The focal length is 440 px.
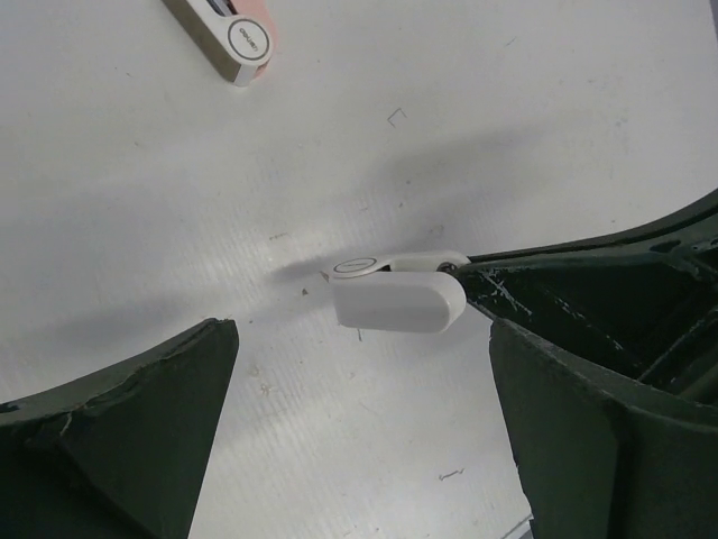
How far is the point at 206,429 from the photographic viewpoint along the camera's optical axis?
126mm

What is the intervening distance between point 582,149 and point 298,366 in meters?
0.29

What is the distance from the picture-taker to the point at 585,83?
0.36 m

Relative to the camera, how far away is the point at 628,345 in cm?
16.6

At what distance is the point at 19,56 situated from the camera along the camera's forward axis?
202 mm

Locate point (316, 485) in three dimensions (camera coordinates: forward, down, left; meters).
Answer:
(0.265, 0.128, 0.026)

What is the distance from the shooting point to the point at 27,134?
0.667ft

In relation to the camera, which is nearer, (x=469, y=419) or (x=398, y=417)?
(x=398, y=417)

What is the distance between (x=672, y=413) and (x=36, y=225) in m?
0.25

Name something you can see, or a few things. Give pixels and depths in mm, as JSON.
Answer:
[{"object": "white capsule", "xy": [393, 301], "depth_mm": 184}, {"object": "pink-and-white stapler", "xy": [230, 28], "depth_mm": 216}]

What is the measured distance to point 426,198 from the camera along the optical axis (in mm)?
297

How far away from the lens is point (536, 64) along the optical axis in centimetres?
33.9

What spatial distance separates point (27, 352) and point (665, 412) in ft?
0.80

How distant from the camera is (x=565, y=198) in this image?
35.3 cm

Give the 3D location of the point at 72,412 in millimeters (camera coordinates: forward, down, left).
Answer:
(70, 22, 46)

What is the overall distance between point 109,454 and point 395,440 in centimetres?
23.3

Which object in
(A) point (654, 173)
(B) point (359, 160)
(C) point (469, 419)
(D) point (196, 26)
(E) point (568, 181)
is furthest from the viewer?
(A) point (654, 173)
